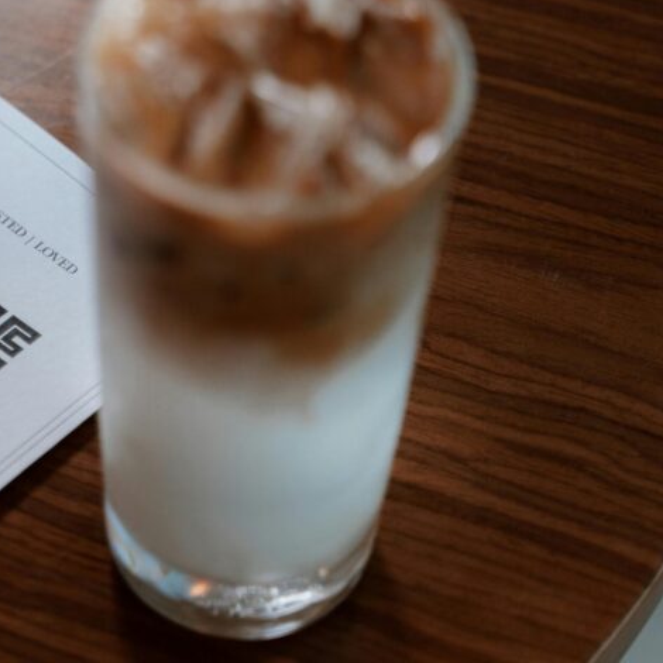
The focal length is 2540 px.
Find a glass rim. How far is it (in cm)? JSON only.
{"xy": [250, 198], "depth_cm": 45.1}
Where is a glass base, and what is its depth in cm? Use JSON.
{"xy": [234, 597], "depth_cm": 55.4}
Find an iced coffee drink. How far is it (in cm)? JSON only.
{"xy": [263, 258], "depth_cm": 45.9}
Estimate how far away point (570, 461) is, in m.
0.60
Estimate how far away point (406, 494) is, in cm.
59.4
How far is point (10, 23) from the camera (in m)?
0.71
